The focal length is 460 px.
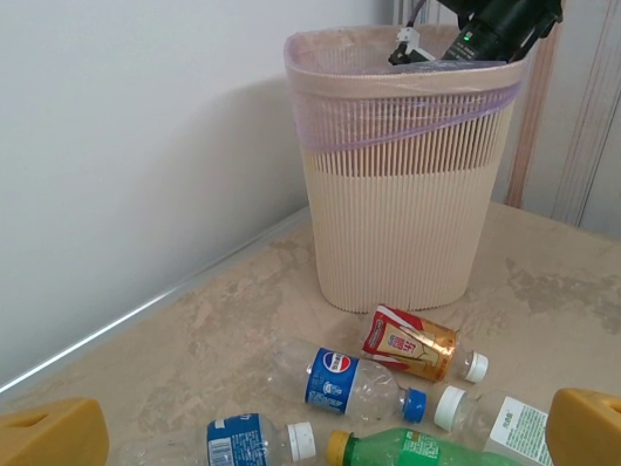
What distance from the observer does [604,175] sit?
0.729 meters

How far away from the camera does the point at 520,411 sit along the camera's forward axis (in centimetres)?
40.0

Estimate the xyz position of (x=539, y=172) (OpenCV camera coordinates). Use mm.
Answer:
(405, -107, 800)

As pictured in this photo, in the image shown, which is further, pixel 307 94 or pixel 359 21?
pixel 359 21

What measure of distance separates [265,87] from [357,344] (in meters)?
0.443

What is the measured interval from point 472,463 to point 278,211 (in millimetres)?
595

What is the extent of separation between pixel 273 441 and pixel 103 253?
0.395 meters

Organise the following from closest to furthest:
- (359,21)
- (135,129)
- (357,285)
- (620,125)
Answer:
(357,285)
(135,129)
(620,125)
(359,21)

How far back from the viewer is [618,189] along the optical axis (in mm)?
723

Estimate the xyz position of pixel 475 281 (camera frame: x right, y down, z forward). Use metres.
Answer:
(0.227, 0.067, 0.624)

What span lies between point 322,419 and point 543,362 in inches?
10.04

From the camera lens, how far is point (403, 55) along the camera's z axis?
1.700 feet

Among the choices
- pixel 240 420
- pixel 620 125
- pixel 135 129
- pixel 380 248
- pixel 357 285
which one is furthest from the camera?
pixel 620 125

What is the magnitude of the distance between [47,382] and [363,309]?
1.247ft

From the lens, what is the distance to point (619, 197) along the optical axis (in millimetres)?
726

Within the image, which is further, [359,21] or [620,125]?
[359,21]

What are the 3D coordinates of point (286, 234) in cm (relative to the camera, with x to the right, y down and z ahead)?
(-3.9, 0.3, 75.6)

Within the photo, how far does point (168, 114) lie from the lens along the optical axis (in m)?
0.641

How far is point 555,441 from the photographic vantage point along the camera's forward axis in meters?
0.088

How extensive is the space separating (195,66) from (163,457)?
502mm

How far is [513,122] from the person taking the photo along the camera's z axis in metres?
0.795

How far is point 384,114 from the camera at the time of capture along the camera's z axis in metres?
0.422

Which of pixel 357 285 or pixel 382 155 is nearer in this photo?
pixel 382 155
